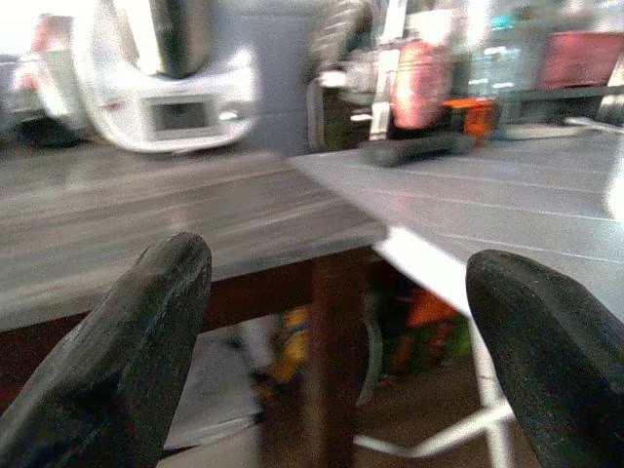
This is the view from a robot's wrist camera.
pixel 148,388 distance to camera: 7 centimeters
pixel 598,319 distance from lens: 7 centimeters
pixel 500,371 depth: 9 centimeters
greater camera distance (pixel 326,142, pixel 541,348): pixel 326,142
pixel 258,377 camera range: 93 centimeters
